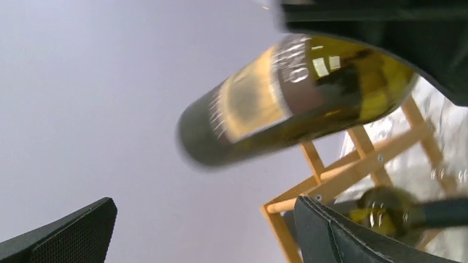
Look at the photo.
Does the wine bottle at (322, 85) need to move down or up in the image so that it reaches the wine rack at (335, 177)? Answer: down
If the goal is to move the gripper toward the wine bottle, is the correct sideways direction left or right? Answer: right
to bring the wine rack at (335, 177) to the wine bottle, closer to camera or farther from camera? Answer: closer
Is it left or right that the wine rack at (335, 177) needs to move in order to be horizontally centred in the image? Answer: left
